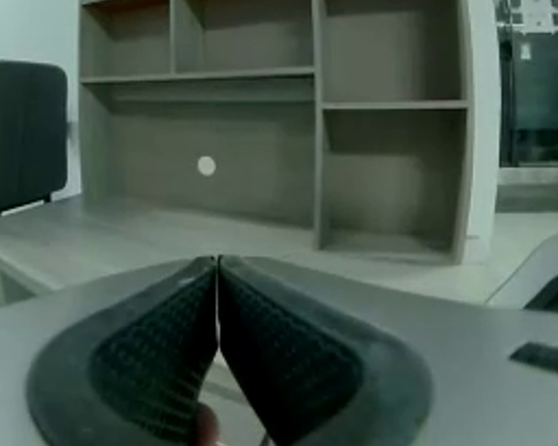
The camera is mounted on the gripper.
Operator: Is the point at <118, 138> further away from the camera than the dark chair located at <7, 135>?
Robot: yes
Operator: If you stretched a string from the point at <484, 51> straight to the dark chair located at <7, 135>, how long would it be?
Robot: 111.3 cm
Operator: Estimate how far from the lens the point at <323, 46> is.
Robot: 54.5 cm
